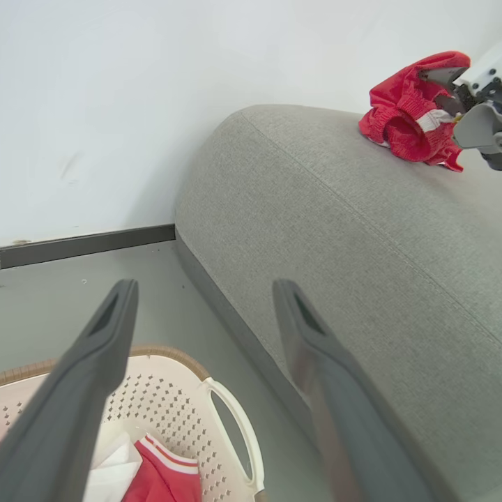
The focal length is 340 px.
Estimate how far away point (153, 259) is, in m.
0.676
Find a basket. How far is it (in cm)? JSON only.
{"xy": [158, 405], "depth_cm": 40.6}
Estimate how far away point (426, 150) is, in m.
0.410
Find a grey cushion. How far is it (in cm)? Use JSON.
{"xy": [446, 262], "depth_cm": 32.3}
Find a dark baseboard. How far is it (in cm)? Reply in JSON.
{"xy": [9, 256], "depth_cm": 53.8}
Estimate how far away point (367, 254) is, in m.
0.350
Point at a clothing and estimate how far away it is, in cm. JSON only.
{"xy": [406, 124], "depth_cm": 41.2}
